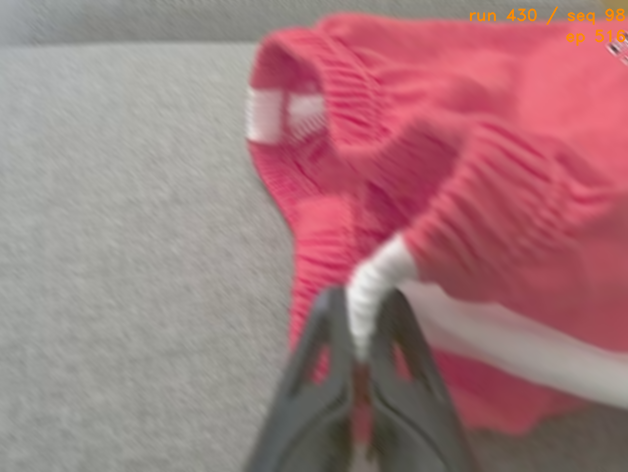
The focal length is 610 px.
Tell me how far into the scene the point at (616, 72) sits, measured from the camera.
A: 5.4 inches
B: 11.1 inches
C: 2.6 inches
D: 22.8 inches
B: 11.1 inches
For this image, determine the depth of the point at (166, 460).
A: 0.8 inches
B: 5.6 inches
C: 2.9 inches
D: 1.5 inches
B: 5.6 inches
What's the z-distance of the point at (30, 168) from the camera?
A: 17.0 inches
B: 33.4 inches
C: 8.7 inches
C: 8.7 inches
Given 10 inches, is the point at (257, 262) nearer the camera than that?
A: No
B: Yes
B: Yes
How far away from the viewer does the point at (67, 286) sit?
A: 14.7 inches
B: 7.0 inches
B: 7.0 inches
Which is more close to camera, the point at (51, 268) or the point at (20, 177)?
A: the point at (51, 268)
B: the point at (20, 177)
A: the point at (51, 268)
